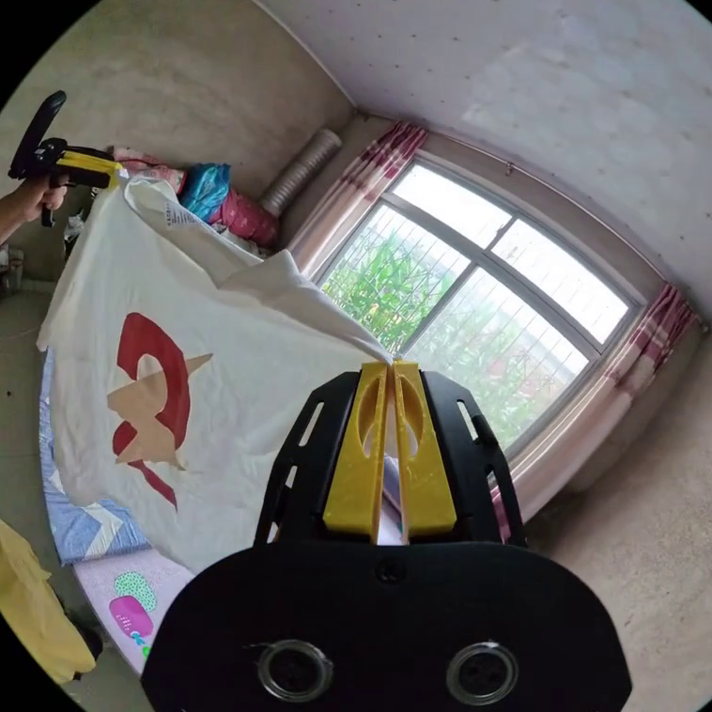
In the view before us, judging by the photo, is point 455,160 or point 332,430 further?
point 455,160

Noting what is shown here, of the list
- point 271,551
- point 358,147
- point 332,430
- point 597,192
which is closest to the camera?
point 271,551

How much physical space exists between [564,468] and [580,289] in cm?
117.7

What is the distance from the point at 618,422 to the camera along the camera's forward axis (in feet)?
3.32

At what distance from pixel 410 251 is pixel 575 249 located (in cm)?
127.4

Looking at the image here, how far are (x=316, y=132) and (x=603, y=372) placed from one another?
3.30 m

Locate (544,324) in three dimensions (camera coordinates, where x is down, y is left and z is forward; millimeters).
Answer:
(-229, -1271, 1497)

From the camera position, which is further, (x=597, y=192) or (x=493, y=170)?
(x=493, y=170)

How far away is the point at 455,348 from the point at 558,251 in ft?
3.48

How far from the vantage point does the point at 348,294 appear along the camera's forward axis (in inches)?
94.24

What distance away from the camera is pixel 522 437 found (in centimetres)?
154.4

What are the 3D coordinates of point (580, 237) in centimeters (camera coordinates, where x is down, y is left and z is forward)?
(-81.6, -144.9, 123.6)

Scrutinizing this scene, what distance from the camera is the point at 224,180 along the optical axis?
1.65 meters

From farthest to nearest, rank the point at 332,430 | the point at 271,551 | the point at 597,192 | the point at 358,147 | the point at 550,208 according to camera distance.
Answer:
the point at 358,147
the point at 550,208
the point at 597,192
the point at 332,430
the point at 271,551

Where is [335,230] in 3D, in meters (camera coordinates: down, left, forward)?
(-1.069, 0.191, 2.127)

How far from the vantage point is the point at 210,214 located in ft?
5.68

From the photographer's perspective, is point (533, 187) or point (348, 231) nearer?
point (533, 187)

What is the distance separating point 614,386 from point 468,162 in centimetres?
194.4

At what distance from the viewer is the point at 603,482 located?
1.07 metres

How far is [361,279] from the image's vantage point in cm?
232.2

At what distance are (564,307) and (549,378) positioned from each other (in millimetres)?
500

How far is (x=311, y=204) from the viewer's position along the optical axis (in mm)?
2359

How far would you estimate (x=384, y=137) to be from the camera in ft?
6.23
